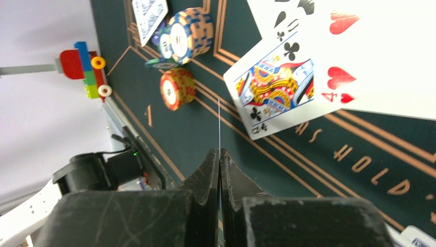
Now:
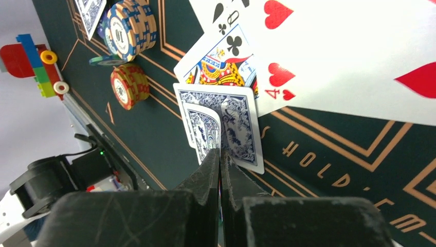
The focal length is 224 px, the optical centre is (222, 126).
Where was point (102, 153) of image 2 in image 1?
[135, 154]
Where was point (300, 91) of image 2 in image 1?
[359, 94]
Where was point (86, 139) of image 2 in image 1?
[121, 140]
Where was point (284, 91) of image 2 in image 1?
[342, 95]
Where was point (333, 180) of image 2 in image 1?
[390, 187]
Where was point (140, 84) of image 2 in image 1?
[188, 86]
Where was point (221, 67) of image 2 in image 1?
[275, 71]
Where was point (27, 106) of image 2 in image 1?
[72, 106]
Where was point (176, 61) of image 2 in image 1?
[228, 66]
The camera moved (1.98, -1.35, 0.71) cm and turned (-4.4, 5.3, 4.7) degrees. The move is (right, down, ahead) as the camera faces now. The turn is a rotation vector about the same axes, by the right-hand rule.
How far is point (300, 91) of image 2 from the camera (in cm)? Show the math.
In image 1: (359, 94)
Lens distortion: small
Corrected for the turn = (359, 94) rotated by (4.4, -5.3, -4.7) degrees = (330, 68)
Disparity in x = 330 - 300 = 30 px
Pixels from centre = 330 - 222 = 108 px
Depth = (focal length * move right - pixels from centre * move ahead) / disparity = (224 * 1.98 - 108 * 0.71) / 30 = (443.52 - 76.68) / 30 = 366.84 / 30 = 12.2 cm
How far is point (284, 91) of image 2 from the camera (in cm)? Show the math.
In image 1: (342, 95)
Lens distortion: small
Corrected for the turn = (342, 95) rotated by (4.4, -5.3, -4.7) degrees = (315, 70)
Disparity in x = 315 - 284 = 31 px
Pixels from centre = 315 - 222 = 93 px
Depth = (focal length * move right - pixels from centre * move ahead) / disparity = (224 * 1.98 - 93 * 0.71) / 31 = (443.52 - 66.03) / 31 = 377.49 / 31 = 12.2 cm
